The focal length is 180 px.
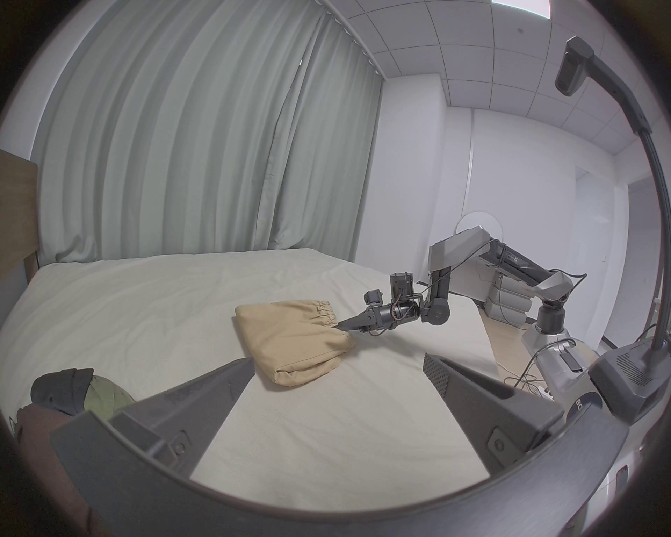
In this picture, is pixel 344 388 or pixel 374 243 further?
pixel 374 243

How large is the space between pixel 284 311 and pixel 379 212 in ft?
6.50

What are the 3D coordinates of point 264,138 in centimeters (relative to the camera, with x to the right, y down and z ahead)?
(-49.1, -90.6, 105.1)

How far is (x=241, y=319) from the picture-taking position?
38.9 centimetres

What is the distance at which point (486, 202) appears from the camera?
6.620ft

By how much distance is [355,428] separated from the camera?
223 mm

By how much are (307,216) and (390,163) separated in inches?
51.32

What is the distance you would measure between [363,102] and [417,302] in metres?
2.36

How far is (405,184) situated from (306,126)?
4.261 feet

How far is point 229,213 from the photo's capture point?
1.06 meters

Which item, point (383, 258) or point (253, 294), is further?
point (383, 258)

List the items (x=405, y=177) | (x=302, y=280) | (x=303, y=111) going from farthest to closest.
(x=405, y=177), (x=303, y=111), (x=302, y=280)

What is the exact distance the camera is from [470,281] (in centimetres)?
223.2

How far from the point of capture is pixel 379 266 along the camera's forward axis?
2244 mm

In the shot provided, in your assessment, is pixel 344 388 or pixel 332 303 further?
pixel 332 303

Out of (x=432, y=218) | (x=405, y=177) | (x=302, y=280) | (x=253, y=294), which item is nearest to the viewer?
(x=253, y=294)

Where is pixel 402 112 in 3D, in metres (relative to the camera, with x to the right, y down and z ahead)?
(0.848, -1.982, 1.778)

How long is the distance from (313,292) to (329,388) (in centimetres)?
44.5

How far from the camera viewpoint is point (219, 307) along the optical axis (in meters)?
0.46

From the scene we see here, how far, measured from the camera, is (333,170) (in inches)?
63.94

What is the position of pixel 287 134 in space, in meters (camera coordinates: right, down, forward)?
(-0.343, -0.966, 1.099)

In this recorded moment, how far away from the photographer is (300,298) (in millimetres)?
640

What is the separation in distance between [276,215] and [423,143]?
189.0cm
